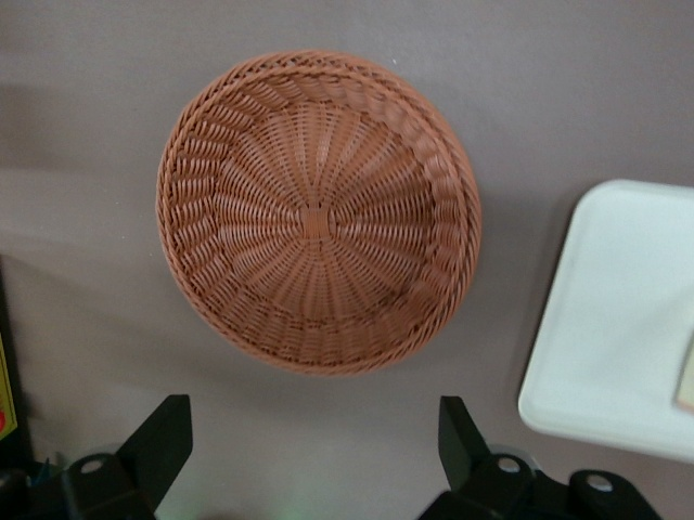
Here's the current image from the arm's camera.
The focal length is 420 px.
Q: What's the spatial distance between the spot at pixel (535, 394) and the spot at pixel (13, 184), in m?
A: It's about 0.619 metres.
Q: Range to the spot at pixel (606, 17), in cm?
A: The spot at pixel (606, 17) sits about 32.7 centimetres away.
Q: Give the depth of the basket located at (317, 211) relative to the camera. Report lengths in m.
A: 0.402 metres or so.
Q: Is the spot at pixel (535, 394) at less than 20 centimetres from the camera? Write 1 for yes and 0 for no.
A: 0
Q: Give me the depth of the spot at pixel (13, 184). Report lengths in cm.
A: It's about 47.0 centimetres away.
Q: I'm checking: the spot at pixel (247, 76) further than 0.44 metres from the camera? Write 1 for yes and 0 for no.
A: 0
